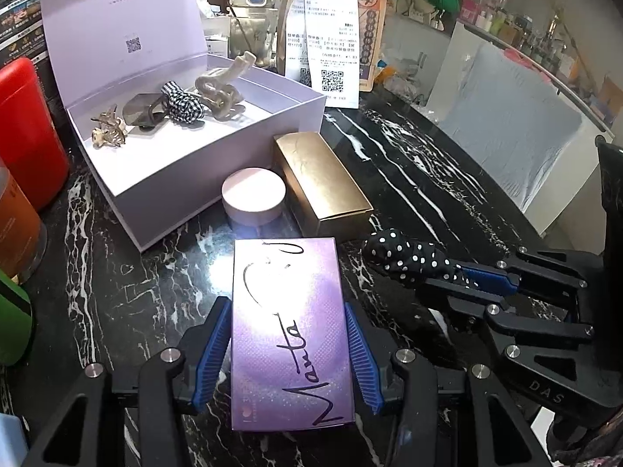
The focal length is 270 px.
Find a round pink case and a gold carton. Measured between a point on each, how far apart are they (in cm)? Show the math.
Round pink case: pixel (254, 197), depth ≈ 20.1 cm
Gold carton: pixel (326, 184), depth ≈ 19.3 cm
Offset in the image plane ≈ 5.4 cm
Depth offset = 20.1 − 19.3 = 0.8 cm
Straight-line distance = √(offset in the image plane² + depth offset²) = √(5.4² + 0.8²) = 5.5 cm
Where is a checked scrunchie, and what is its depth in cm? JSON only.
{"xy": [184, 105], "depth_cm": 26.6}
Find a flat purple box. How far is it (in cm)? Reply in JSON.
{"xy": [289, 323], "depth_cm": 11.0}
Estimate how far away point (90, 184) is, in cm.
22.5
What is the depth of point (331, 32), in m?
0.298
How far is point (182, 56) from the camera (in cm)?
30.1
